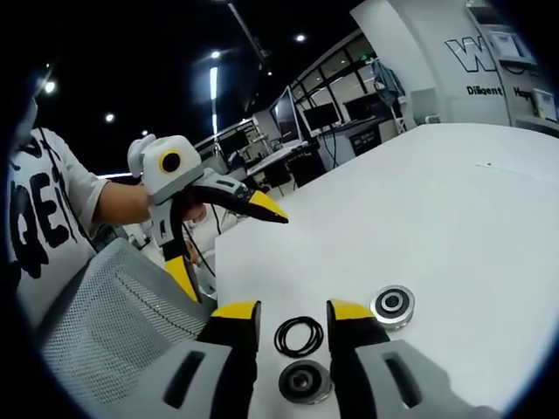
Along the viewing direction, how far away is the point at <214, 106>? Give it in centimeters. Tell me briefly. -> The point at <214, 106> sits 332.9 centimeters from the camera.
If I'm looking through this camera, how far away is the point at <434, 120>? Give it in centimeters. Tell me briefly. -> The camera is separated from the point at <434, 120> by 126.2 centimeters.
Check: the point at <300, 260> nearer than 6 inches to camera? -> No.
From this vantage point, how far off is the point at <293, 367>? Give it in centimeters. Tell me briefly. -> In camera coordinates, the point at <293, 367> has a depth of 11.2 centimeters.
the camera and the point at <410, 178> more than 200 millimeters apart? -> Yes.
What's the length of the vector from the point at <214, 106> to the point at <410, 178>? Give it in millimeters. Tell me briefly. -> Measured in 3D, the distance from the point at <214, 106> to the point at <410, 178> is 4229 millimeters.
